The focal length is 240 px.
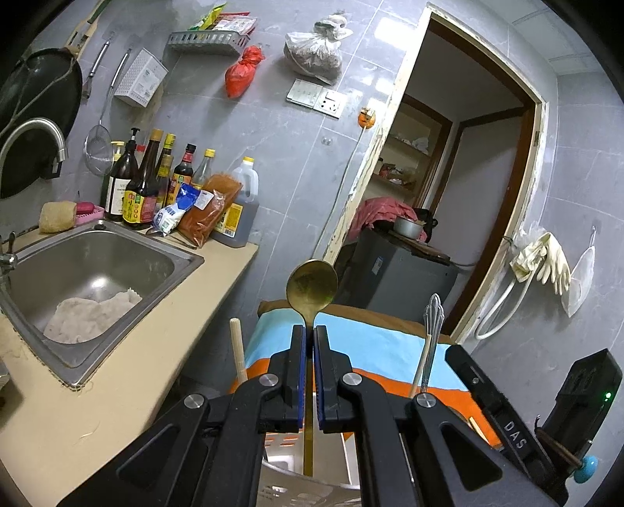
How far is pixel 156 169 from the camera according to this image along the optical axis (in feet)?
1.824

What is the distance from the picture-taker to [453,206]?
1.494 meters

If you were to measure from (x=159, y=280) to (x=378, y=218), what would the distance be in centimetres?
156.0

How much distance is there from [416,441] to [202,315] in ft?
1.177

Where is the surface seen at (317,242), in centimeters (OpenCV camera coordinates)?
(2.9, -9.2, 75.2)

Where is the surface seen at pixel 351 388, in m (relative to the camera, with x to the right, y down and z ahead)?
(0.014, 0.039, 0.073)

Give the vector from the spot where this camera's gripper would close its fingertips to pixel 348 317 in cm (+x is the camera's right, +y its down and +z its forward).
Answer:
(8.4, 6.1, 36.8)

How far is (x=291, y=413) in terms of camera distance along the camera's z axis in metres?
0.066

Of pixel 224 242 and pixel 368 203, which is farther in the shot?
pixel 368 203

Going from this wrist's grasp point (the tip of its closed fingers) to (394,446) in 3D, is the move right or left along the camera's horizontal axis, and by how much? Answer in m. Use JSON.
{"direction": "right", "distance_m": 0.022}

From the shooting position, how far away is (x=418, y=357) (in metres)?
0.444

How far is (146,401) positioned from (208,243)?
494mm

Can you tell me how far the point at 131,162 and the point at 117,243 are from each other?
0.224 metres

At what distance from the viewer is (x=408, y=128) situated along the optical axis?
69.43 inches

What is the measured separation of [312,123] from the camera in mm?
615

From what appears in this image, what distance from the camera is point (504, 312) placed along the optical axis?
0.782m

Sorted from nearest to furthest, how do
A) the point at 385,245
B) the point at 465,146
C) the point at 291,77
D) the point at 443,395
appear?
the point at 443,395
the point at 291,77
the point at 385,245
the point at 465,146

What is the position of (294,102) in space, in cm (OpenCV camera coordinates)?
(-4.2, -50.1, 58.3)

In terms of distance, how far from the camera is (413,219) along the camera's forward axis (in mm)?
1647

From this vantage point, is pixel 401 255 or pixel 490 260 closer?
pixel 490 260

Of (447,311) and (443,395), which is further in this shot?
(447,311)

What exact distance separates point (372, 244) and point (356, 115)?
89.7 cm

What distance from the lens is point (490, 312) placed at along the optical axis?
0.711m

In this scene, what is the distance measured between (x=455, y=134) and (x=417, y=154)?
431mm

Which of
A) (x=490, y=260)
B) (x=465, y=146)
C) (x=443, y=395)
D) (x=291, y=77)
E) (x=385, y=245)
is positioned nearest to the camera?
(x=443, y=395)

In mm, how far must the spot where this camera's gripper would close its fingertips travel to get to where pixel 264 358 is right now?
217

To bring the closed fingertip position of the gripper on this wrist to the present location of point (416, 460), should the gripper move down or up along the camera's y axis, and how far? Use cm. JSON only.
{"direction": "down", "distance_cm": 2.1}
